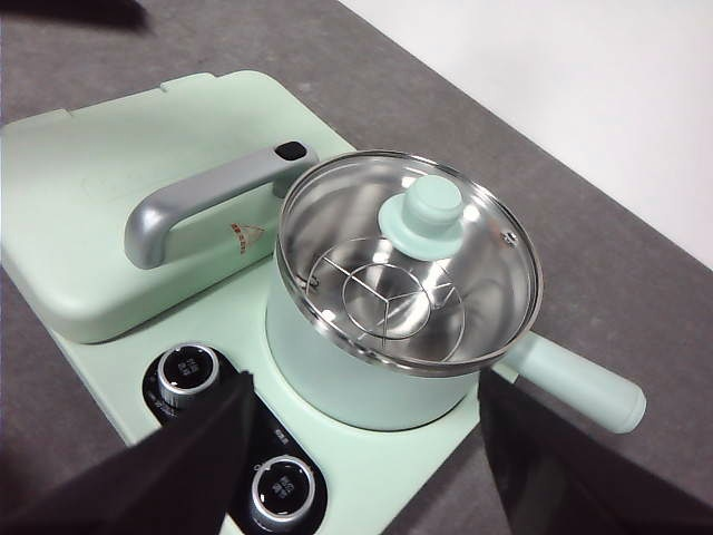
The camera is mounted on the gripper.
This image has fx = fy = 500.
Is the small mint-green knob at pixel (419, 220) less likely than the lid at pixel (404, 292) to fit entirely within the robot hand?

No

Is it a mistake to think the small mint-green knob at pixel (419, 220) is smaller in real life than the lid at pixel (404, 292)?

No

